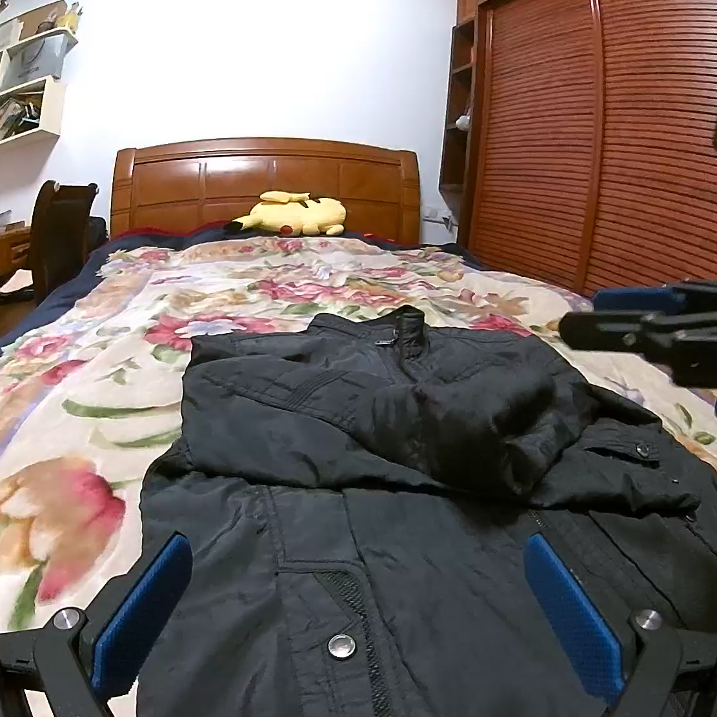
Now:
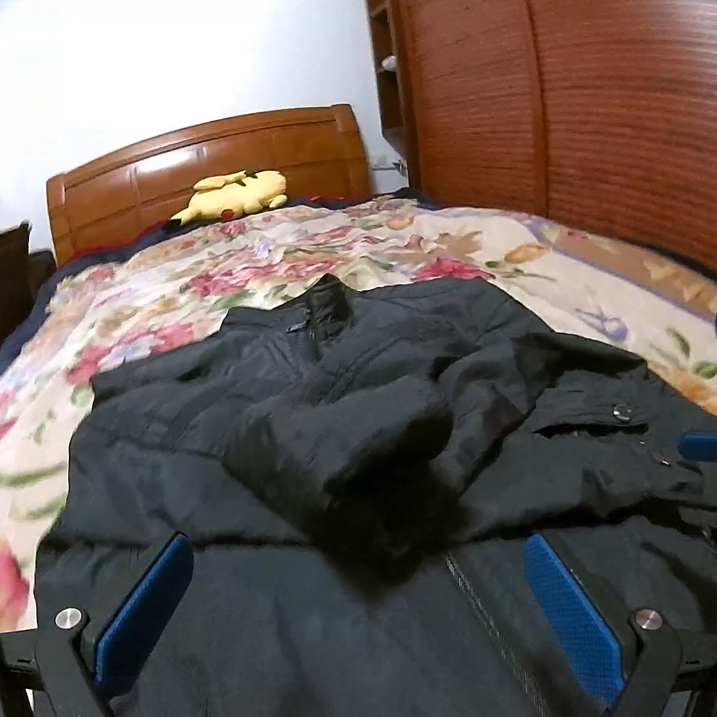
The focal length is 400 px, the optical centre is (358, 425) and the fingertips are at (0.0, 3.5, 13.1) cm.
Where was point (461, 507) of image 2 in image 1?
[543, 483]
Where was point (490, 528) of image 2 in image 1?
[563, 501]
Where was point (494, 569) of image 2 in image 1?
[567, 529]
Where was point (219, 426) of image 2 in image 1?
[339, 402]
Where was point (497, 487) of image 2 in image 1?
[566, 475]
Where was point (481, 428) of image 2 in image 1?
[554, 437]
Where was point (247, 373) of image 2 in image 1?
[351, 368]
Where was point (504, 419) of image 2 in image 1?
[566, 436]
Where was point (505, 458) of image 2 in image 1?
[568, 460]
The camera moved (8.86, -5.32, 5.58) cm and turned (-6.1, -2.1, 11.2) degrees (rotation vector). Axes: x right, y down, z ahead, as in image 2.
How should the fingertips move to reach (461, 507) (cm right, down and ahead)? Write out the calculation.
Same point in image 1: (543, 483)
Lens distortion: too large to triangulate
Depth by eye ≈ 19.3 cm
Right of the camera ≈ 5.1 cm
Down from the camera ≈ 4.1 cm
Offset = (right, down, depth) - fingertips = (5.1, 4.1, 19.3) - (0.0, 3.5, 13.1) = (5.1, 0.6, 6.2) cm
Would closing now pinch that exact spot? no
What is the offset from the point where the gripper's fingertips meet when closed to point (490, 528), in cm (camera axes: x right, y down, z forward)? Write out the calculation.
Same point in image 1: (563, 501)
Lens distortion: significant, but it mostly cancels in the depth
With the camera's turn undone = (563, 501) rotated by (6.1, 2.1, -11.2) degrees = (587, 416)
Disparity in y = 416 - 528 = -112 px
Pixels from centre = 416 - 425 = -9 px
Depth = (focal length × move down - pixels from centre × move ahead) / disparity = (400 × (-5.32) - (-9) × 5.58) / (-112) = (-2128 - (-50.22)) / (-112) = -2077.78 / (-112) = 18.6 cm
Right of the camera ≈ 6.5 cm
Down from the camera ≈ 5.1 cm
Offset = (right, down, depth) - fingertips = (6.5, 5.1, 18.6) - (0.0, 3.5, 13.1) = (6.5, 1.6, 5.5) cm
Would closing now pinch that exact spot? no
